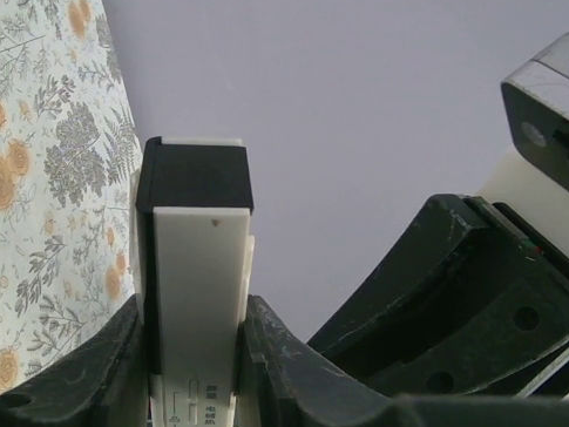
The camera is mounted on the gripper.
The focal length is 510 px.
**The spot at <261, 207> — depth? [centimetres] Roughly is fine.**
80 centimetres

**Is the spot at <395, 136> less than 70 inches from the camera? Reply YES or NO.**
YES

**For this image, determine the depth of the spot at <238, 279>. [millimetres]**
103 millimetres

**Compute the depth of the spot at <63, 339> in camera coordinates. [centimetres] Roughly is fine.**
42 centimetres

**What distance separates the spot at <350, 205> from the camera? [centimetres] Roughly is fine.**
80 centimetres

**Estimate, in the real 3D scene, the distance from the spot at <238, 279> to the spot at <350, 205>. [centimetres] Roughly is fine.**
71 centimetres

